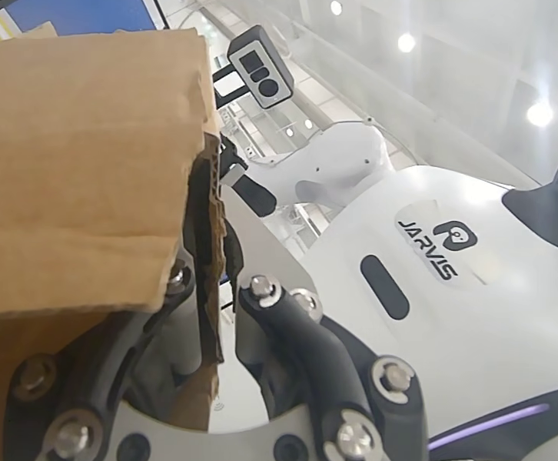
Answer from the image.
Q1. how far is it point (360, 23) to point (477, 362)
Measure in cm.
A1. 571.7

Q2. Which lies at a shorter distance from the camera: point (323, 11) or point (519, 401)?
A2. point (519, 401)

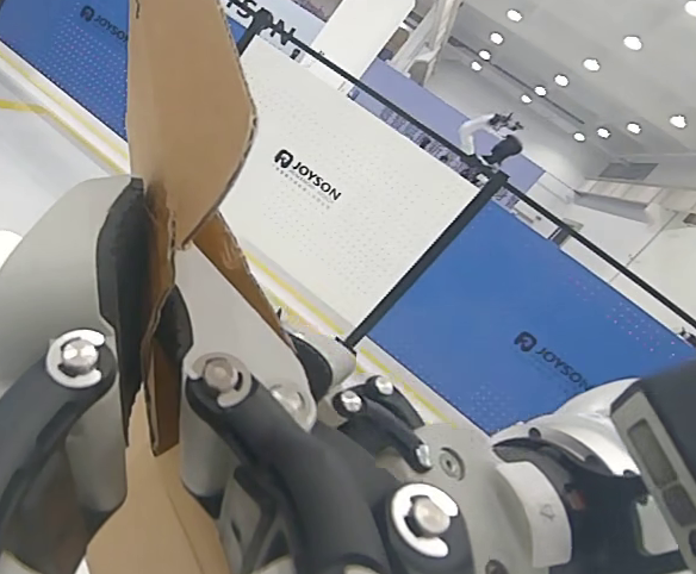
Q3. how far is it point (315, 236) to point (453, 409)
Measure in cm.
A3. 111.6

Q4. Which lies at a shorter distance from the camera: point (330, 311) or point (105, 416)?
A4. point (105, 416)

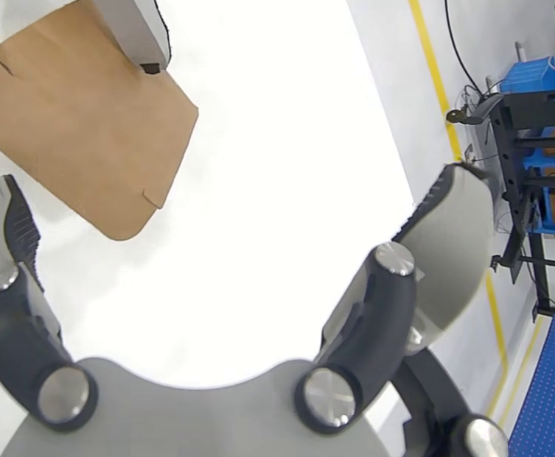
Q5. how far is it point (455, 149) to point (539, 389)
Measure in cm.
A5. 202.9

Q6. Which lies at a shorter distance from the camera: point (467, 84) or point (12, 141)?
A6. point (12, 141)

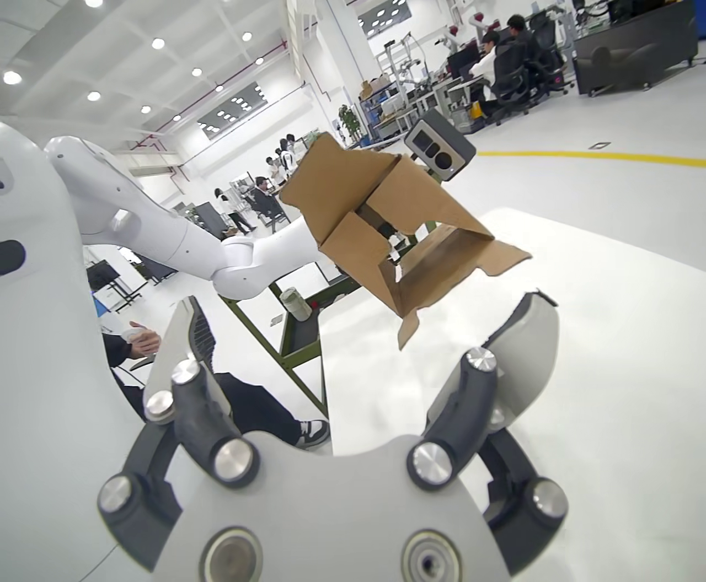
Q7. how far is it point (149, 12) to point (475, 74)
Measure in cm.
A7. 473.5

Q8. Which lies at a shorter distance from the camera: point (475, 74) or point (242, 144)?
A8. point (475, 74)

